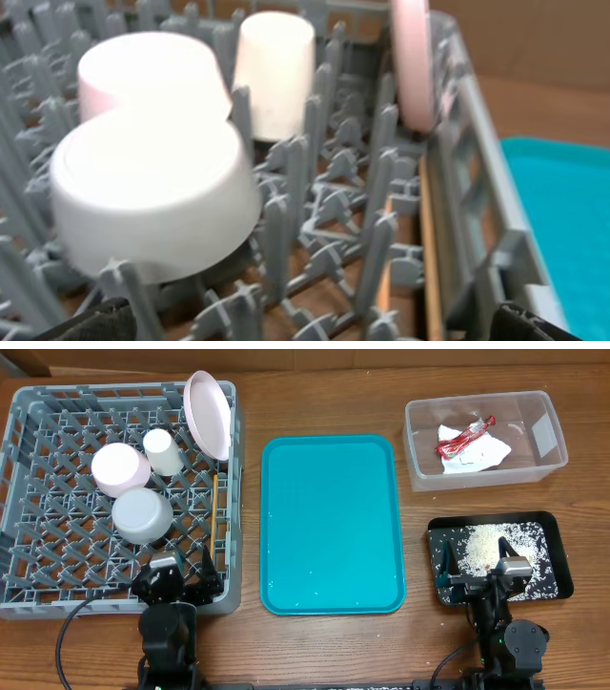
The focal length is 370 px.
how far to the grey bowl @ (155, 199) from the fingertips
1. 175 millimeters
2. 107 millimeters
2
